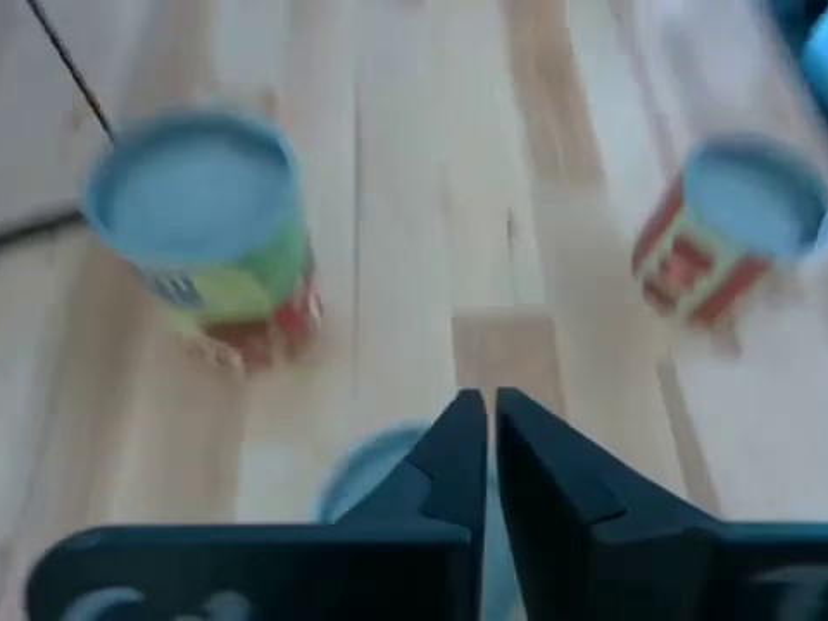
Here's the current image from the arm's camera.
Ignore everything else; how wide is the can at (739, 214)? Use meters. 0.051 m.
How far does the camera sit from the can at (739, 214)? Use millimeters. 226 mm.
